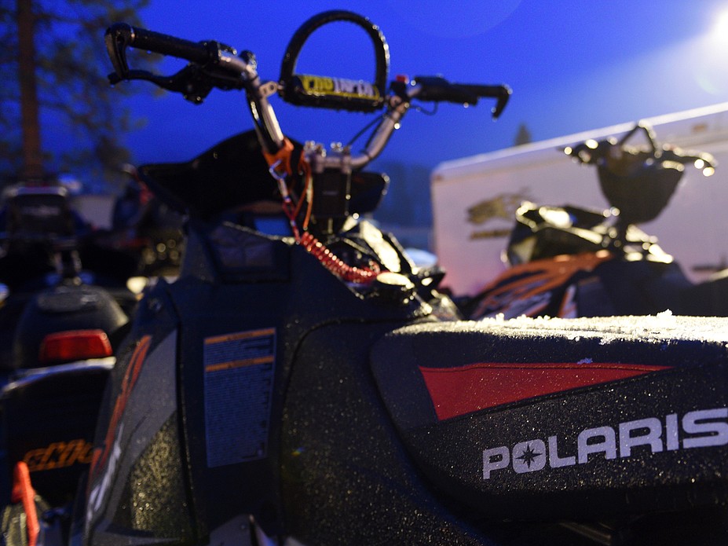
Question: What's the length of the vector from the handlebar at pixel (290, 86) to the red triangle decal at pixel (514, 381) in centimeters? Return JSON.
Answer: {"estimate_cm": 63.0}

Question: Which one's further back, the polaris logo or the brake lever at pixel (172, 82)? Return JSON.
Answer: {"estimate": "brake lever"}

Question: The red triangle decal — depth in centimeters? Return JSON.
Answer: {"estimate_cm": 79.0}

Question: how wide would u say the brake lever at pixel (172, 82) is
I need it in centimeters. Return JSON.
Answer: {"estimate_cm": 2.2}

